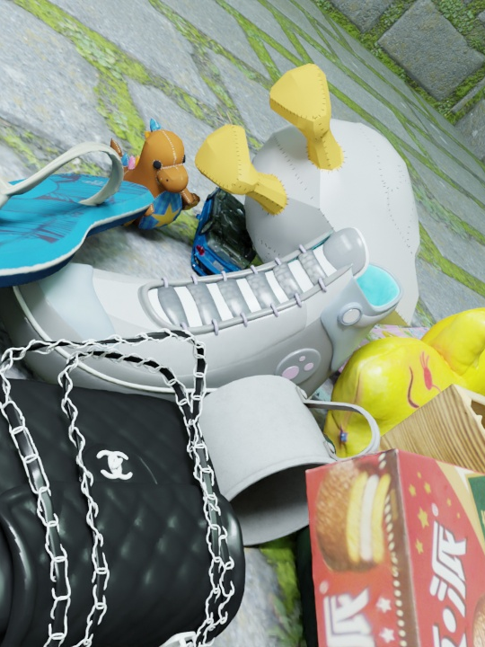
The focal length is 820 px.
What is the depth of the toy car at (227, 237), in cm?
73.2
